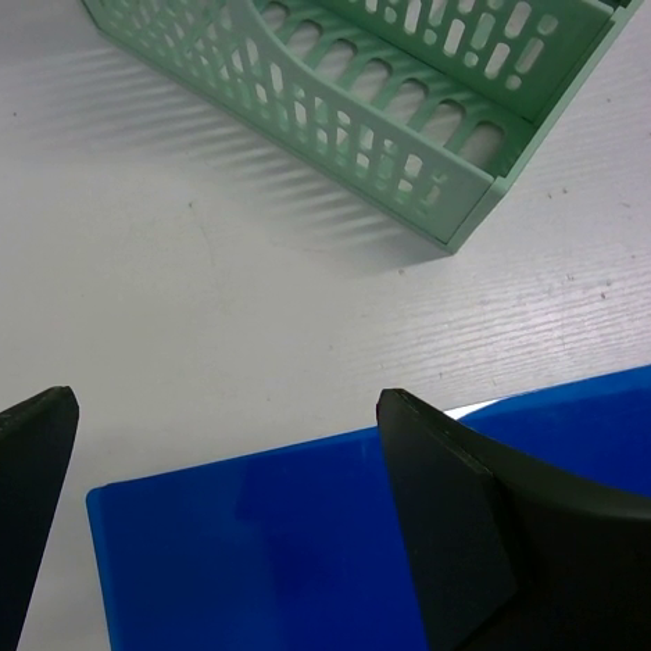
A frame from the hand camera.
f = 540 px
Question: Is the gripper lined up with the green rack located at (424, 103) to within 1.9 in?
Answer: no

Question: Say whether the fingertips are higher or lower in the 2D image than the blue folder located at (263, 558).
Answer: higher

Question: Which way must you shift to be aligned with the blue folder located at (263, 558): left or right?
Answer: right

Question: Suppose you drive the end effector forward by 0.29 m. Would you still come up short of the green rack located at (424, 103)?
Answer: no

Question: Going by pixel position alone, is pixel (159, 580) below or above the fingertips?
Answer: below

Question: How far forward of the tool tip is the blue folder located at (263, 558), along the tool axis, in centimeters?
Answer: 0.7 cm

